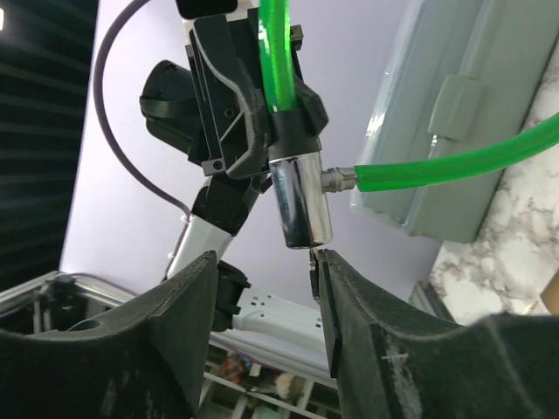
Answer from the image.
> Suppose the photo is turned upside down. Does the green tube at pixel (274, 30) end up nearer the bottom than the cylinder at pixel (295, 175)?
yes
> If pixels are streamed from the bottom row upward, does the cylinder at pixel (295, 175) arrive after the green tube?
no
